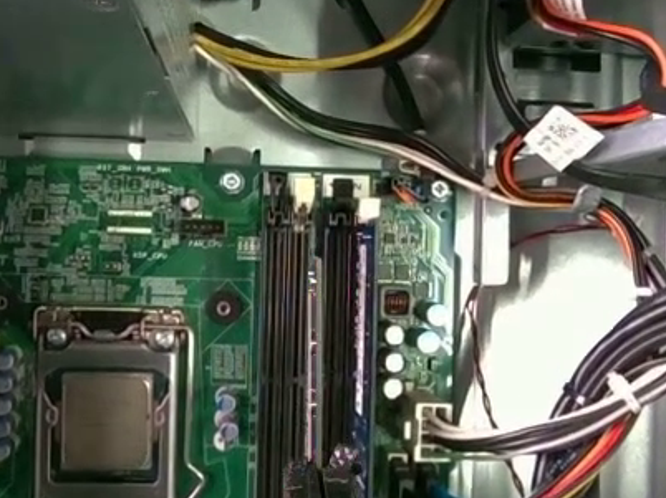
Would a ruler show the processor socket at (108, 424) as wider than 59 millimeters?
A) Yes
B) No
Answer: B) No
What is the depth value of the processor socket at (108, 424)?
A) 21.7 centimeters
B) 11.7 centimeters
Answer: A) 21.7 centimeters
